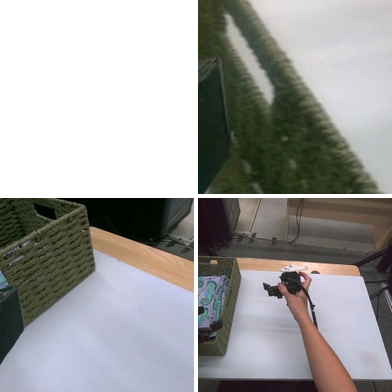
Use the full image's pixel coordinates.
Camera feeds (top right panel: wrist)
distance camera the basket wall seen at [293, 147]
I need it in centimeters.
18.7cm.
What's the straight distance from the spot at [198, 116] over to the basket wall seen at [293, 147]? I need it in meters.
0.107m.
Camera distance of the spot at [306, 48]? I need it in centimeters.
36.4cm.
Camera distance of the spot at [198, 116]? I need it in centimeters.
8.4cm.
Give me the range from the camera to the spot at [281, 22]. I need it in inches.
15.2in.
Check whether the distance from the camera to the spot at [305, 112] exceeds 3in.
Yep.
